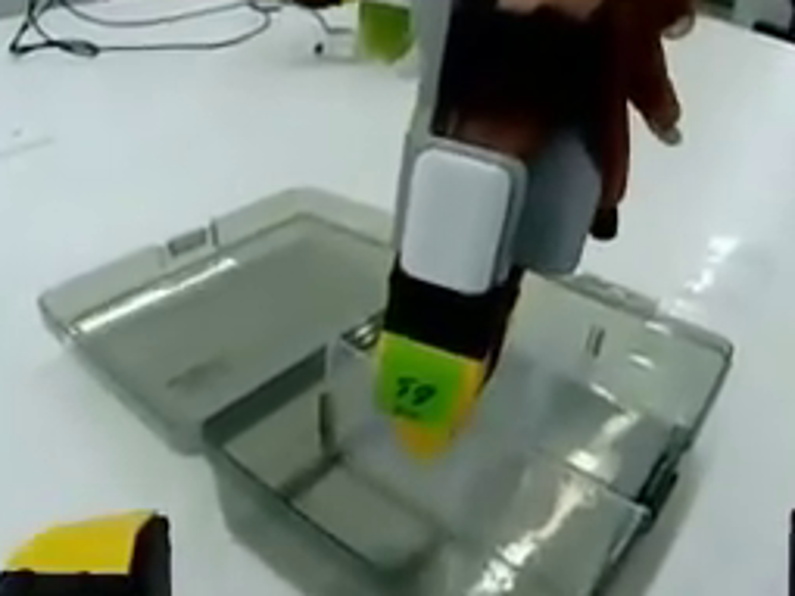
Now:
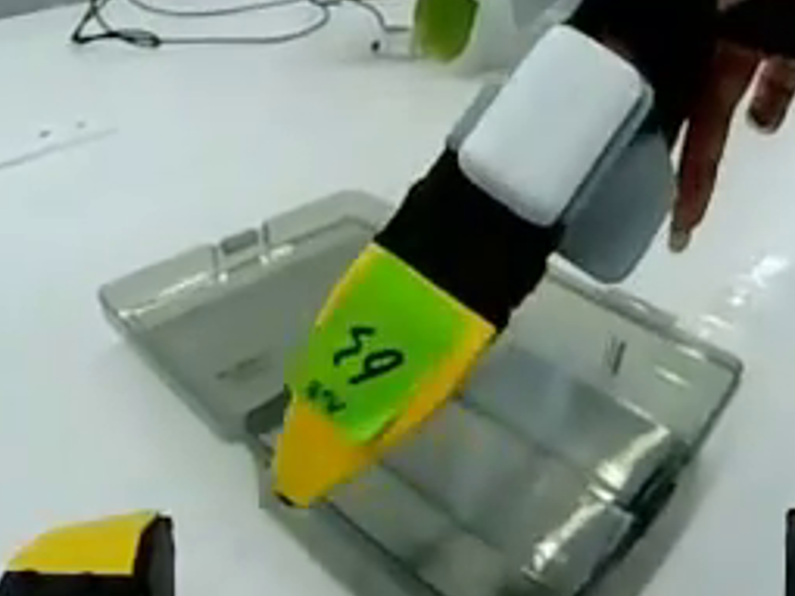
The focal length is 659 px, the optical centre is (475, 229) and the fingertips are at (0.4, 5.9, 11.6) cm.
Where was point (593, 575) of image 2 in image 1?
[601, 581]
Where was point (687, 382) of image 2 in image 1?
[652, 363]
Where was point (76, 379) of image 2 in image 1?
[21, 389]
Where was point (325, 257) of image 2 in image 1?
[279, 255]
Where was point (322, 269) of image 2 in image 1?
[276, 268]
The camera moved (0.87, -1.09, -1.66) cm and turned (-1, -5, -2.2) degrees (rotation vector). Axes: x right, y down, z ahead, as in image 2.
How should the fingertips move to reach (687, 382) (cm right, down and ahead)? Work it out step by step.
Match in image 1: (652, 363)
Lens distortion: too large to triangulate
Estimated depth: about 26.7 cm
Right of the camera: about 9.1 cm
Down from the camera: about 6.6 cm
Offset = (right, down, depth) - fingertips = (9.1, 6.6, 26.7) - (0.4, 5.9, 11.6) = (8.7, 0.7, 15.1) cm
Between the fingers? no
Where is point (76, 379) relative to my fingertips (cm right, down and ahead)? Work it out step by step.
Match in image 1: (21, 389)
Lens distortion: too large to triangulate
Estimated depth: about 25.4 cm
Right of the camera: about -18.1 cm
Down from the camera: about 6.8 cm
Offset = (right, down, depth) - fingertips = (-18.1, 6.8, 25.4) - (0.4, 5.9, 11.6) = (-18.5, 0.9, 13.8) cm
Between the fingers? no
